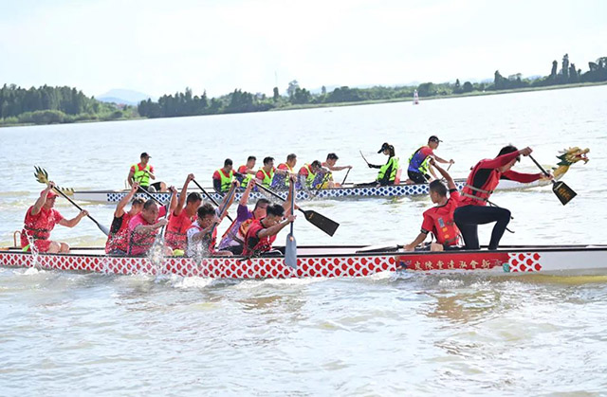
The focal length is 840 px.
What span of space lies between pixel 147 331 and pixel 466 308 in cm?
400

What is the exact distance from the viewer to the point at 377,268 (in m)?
12.0

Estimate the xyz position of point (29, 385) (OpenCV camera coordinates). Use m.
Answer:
(-2.88, 1.97, 8.88)

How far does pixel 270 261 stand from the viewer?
12.4 m

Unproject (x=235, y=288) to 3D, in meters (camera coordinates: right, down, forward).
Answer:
(-0.99, 1.31, 12.31)

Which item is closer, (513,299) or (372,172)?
(513,299)

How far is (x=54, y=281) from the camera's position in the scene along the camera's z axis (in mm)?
13648

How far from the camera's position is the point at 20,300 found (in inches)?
497

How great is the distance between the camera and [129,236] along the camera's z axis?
43.5 ft

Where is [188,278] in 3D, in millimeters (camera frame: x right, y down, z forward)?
(-1756, 1214, 12867)

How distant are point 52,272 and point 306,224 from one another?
691 centimetres

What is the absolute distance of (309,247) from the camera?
13727mm

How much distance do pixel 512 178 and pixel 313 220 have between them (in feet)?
9.79

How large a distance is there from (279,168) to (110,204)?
614 centimetres

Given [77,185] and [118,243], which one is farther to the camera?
[77,185]

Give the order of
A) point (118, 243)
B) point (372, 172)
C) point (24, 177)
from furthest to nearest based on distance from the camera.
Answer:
point (24, 177) → point (372, 172) → point (118, 243)

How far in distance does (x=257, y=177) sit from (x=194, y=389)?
1403 cm

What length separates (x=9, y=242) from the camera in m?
18.8

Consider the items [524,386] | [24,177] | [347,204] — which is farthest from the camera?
[24,177]

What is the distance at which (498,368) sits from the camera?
8445 mm

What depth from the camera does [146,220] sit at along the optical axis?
1289cm

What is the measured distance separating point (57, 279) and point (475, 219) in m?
6.89

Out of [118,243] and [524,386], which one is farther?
[118,243]
